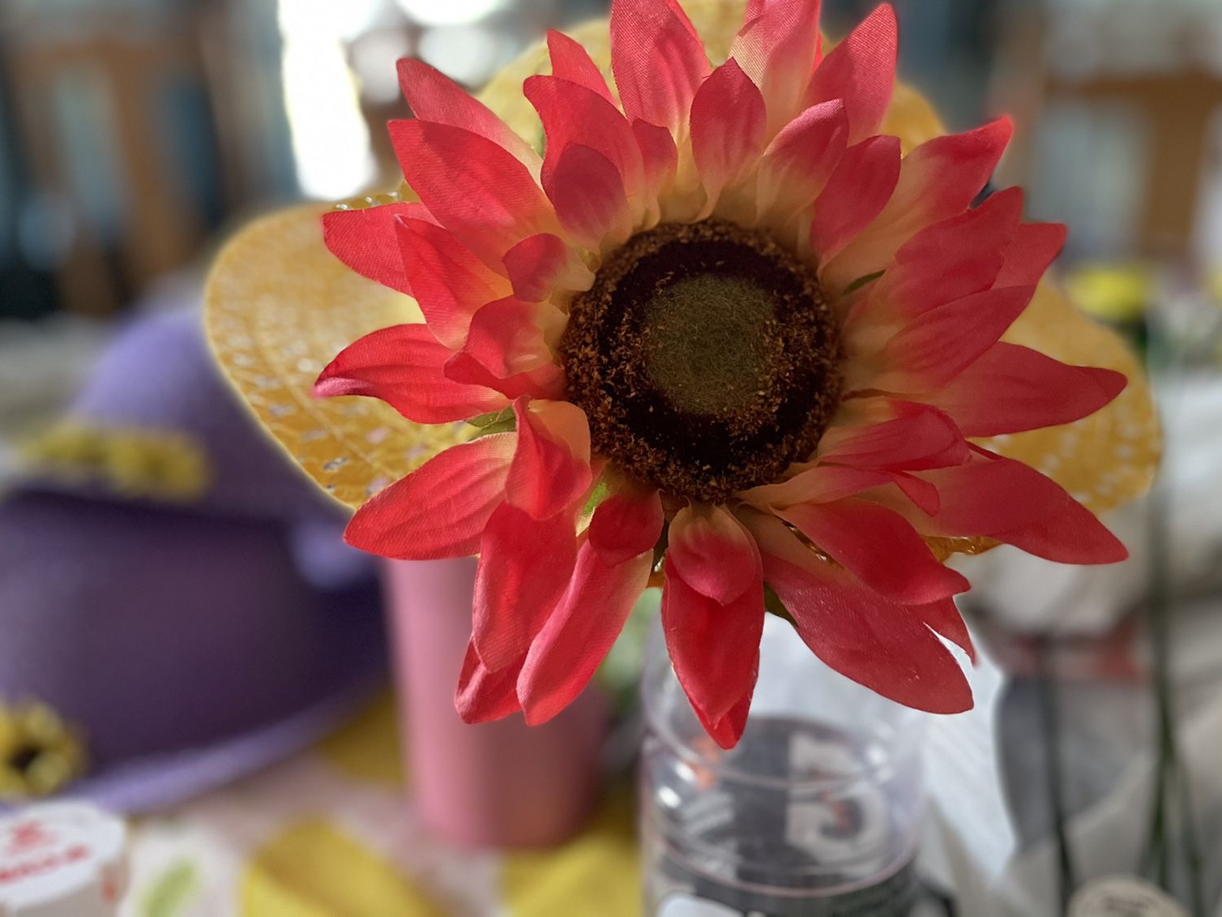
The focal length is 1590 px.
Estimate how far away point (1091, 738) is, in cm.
68.2
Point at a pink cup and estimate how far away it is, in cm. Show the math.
Position in the image: (482, 756)
Endpoints: (386, 565), (548, 842)
Span in pixels = sqrt((548 - 386)^2 + (842 - 565)^2) = 321 px
Real span: about 12.8 cm
Depth = focal length * real span / span in pixels = 1590 * 12.8 / 321 = 63.4 cm
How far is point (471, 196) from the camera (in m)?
0.423
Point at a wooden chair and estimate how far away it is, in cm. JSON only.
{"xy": [1191, 100], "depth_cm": 174.2}
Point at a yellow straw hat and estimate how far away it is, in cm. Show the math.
Position in the image: (377, 443)
Endpoints: (205, 303), (1132, 357)
Span in pixels = sqrt((1132 - 205)^2 + (357 - 303)^2) = 929 px
Real span: about 30.2 cm
Depth = focal length * real span / span in pixels = 1590 * 30.2 / 929 = 51.7 cm
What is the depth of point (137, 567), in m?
0.696
